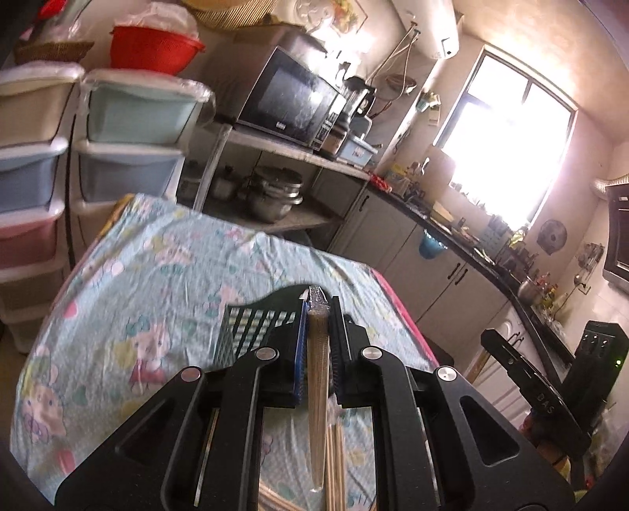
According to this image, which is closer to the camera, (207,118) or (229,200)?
(207,118)

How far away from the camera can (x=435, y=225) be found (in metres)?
1.418

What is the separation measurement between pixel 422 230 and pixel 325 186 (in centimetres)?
74.3

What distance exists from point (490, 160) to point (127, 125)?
7.740 ft

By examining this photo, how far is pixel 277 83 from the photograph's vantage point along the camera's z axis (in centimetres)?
59.3

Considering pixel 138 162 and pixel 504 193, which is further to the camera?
pixel 504 193

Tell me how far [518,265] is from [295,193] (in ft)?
5.841

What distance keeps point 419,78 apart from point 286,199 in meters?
1.536

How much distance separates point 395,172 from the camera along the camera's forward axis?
6.145 feet

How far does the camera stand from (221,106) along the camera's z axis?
1.967 feet

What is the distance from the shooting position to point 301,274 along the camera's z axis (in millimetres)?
572

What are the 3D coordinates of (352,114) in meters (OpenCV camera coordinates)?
(0.184, -0.642, 1.006)

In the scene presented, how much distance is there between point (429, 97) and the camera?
4.948 feet

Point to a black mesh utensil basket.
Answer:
(256, 334)

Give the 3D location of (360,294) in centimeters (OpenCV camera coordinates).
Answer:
(12.5, 11.5, 63.2)

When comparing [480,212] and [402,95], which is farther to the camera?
[480,212]

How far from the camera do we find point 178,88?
392mm

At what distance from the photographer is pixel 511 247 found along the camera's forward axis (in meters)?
1.452
